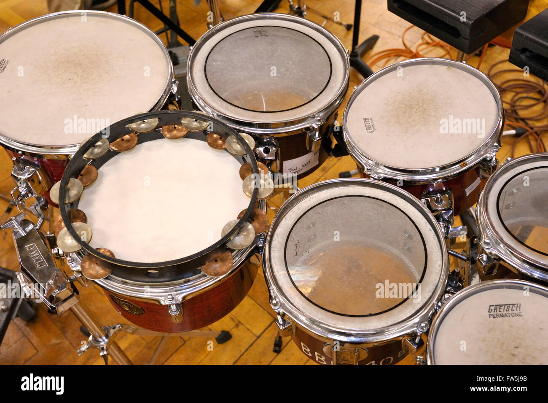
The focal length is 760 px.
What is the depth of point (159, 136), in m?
1.117
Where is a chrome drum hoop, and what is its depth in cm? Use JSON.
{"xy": [432, 171], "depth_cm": 109.1}
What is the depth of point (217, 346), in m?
1.356
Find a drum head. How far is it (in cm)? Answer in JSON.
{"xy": [162, 198], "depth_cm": 105.0}
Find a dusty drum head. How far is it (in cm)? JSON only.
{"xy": [355, 261], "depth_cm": 103.9}
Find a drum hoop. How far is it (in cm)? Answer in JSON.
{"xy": [154, 265], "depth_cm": 95.0}
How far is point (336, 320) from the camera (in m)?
0.966
